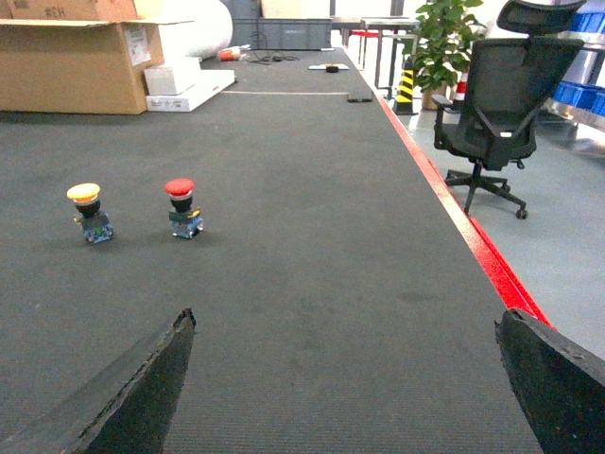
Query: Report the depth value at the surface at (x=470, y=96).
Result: 1951 millimeters
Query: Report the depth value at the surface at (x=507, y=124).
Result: 2031 millimeters
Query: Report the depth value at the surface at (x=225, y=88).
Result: 1510 millimeters
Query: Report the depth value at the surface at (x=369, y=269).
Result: 488 millimeters
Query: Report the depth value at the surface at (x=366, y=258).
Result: 510 millimeters
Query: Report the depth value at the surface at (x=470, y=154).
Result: 2095 millimeters
